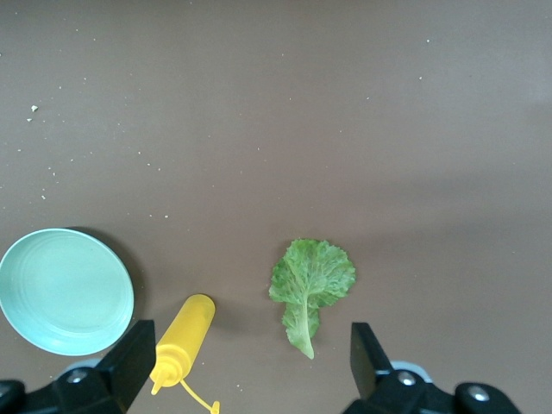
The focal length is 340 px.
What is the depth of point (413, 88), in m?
0.435
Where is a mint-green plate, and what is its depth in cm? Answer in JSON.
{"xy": [65, 291], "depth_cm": 49.9}
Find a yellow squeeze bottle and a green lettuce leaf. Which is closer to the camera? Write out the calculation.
Yellow squeeze bottle: pixel (183, 341), depth: about 37.9 cm
Green lettuce leaf: pixel (309, 280), depth: about 47.2 cm
Comparison: 37.9 < 47.2
Answer: yellow squeeze bottle
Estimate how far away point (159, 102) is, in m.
0.446
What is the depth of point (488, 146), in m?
0.446
